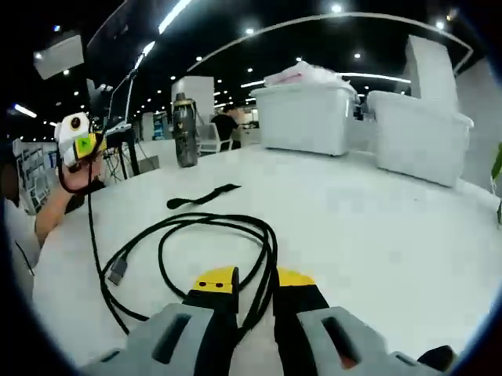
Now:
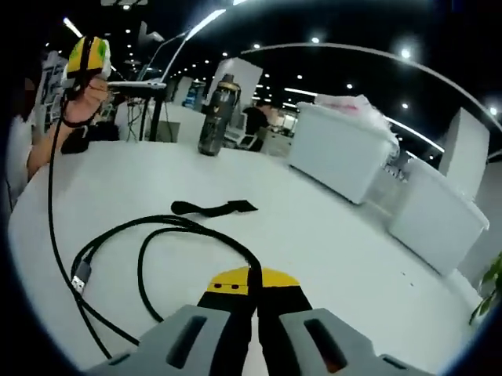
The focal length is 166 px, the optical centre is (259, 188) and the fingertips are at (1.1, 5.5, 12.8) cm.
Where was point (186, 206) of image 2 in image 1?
[178, 201]
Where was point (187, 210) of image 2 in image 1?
[179, 203]
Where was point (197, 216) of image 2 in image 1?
[191, 206]
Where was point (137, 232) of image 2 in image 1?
[156, 235]
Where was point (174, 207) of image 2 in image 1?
[169, 205]
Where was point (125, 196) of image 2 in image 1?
[131, 219]
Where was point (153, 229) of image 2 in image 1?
[166, 230]
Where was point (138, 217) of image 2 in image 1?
[148, 227]
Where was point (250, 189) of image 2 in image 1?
[234, 176]
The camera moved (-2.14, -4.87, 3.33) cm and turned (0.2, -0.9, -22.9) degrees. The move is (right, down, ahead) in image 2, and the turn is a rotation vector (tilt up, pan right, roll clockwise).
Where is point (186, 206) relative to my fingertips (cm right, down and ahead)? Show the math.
Match in image 1: (178, 201)
Lens distortion: small
With the camera's turn undone = (178, 201) rotated by (-0.2, 0.9, 22.9) degrees = (182, 170)
Disparity in y = 170 − 206 = -36 px
Pixels from centre = 170 − 188 = -18 px
Depth = (focal length × move down − pixels from centre × move ahead) / disparity = (166 × (-4.87) − (-18) × 3.33) / (-36) = (-808.42 − (-59.94)) / (-36) = -748.48 / (-36) = 20.8 cm
Right of the camera ≈ -9.9 cm
Down from the camera ≈ 2.4 cm
Offset = (right, down, depth) − fingertips = (-9.9, 2.4, 20.8) − (1.1, 5.5, 12.8) = (-11.0, -3.1, 8.0) cm
Would the fingertips close on that exact spot? no
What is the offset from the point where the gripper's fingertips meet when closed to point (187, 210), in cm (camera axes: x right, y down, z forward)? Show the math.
Match in image 1: (179, 203)
Lens distortion: small
With the camera's turn undone = (179, 203) rotated by (-0.2, 0.9, 22.9) degrees = (182, 172)
Disparity in y = 172 − 210 = -38 px
Pixels from centre = 172 − 188 = -16 px
Depth = (focal length × move down − pixels from centre × move ahead) / disparity = (166 × (-4.87) − (-16) × 3.33) / (-38) = (-808.42 − (-53.28)) / (-38) = -755.14 / (-38) = 19.9 cm
Right of the camera ≈ -9.4 cm
Down from the camera ≈ 2.8 cm
Offset = (right, down, depth) − fingertips = (-9.4, 2.8, 19.9) − (1.1, 5.5, 12.8) = (-10.5, -2.7, 7.1) cm
Would the fingertips close on that exact spot? no
